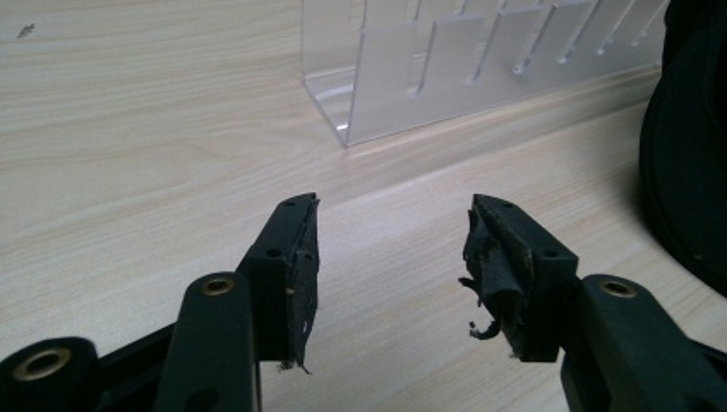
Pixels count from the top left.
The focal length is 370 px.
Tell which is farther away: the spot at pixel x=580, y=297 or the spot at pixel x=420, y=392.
The spot at pixel x=420, y=392.

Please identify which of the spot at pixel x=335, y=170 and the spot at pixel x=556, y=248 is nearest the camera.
The spot at pixel x=556, y=248.

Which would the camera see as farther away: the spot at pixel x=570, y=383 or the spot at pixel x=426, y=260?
The spot at pixel x=426, y=260.

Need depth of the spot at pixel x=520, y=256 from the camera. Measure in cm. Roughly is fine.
8 cm.

